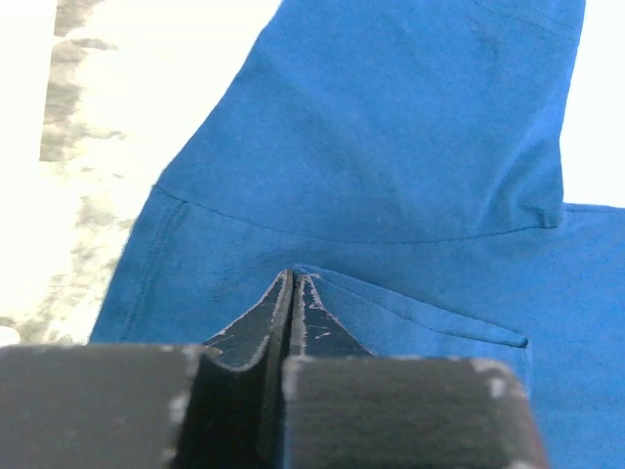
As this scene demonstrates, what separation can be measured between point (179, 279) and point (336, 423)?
0.577ft

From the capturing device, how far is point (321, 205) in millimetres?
199

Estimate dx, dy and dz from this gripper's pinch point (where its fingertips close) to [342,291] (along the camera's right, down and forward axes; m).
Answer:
(0.022, 0.011, 0.054)

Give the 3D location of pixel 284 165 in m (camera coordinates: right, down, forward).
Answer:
(-0.013, -0.036, 0.195)

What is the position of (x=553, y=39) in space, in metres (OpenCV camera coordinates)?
(0.137, -0.112, 0.213)

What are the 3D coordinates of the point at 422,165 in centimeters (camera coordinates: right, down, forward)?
(6.0, -3.9, 20.6)

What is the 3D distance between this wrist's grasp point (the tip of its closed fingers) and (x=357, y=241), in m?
0.064

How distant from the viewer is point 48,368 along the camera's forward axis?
33 millimetres

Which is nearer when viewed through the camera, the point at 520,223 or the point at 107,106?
the point at 107,106

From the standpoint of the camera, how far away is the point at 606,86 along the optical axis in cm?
22.2

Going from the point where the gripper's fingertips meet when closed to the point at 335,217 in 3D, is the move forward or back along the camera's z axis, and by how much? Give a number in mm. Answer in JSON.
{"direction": "forward", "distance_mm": 51}

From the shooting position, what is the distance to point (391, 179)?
204 mm

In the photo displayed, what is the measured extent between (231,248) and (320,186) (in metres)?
0.056

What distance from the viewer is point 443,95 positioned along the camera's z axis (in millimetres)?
205

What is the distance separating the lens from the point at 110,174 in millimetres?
184

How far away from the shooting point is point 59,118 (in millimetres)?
179

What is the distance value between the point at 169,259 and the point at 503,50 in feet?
0.690

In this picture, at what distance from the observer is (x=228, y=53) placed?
19.0 centimetres

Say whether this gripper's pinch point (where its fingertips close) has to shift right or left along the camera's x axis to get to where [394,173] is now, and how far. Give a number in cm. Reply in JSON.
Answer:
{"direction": "right", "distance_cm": 5.0}

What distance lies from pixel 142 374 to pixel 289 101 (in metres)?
0.180

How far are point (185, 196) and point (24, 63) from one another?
91mm

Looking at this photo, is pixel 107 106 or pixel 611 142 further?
pixel 611 142

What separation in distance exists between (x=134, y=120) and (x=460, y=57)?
0.172 metres

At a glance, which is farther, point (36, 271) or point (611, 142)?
point (611, 142)

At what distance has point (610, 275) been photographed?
0.227 meters
